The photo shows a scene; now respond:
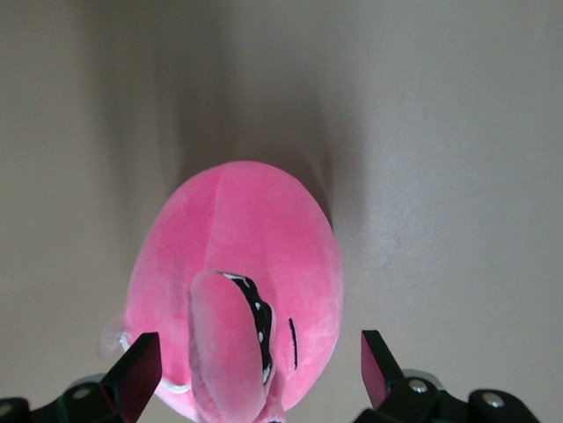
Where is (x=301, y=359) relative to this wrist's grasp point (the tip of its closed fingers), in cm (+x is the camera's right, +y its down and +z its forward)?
(2.1, 2.6, 3.5)

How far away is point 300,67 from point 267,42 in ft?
0.113

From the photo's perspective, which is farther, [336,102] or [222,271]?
[336,102]

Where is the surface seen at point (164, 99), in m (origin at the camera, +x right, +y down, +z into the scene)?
(-0.108, -0.103, 0.307)

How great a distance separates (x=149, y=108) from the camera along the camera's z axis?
31.1cm

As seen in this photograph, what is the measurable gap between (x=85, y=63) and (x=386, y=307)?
35.6cm

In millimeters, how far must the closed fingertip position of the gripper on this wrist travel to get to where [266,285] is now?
27

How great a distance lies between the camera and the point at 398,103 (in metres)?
0.274

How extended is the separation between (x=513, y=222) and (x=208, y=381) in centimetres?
26.4

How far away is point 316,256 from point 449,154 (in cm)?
15.0

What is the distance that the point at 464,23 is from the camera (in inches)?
10.10

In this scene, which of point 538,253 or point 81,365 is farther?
point 81,365

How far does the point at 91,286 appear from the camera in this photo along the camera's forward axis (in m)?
0.353

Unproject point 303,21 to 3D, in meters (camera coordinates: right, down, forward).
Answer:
(0.016, -0.156, 0.276)

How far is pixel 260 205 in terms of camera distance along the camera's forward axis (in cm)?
20.9

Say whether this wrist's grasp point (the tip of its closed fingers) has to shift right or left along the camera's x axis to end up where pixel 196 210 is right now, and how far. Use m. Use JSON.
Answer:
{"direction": "left", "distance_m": 0.042}

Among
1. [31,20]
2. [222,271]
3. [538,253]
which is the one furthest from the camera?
[31,20]

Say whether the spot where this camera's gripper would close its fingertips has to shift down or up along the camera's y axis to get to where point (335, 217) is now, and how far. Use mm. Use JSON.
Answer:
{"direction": "up", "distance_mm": 56}

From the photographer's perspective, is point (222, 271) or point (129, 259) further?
point (129, 259)

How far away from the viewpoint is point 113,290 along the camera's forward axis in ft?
1.146

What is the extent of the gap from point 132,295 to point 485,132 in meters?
0.281

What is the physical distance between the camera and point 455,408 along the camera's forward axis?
3.93 inches

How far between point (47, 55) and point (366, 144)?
309 mm

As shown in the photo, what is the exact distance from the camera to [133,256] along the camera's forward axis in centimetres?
33.8

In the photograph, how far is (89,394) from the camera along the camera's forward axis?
0.335 feet

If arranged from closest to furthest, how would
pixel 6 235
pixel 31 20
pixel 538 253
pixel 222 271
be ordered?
pixel 222 271 → pixel 538 253 → pixel 31 20 → pixel 6 235

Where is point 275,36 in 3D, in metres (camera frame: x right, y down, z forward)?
(-0.006, -0.147, 0.282)
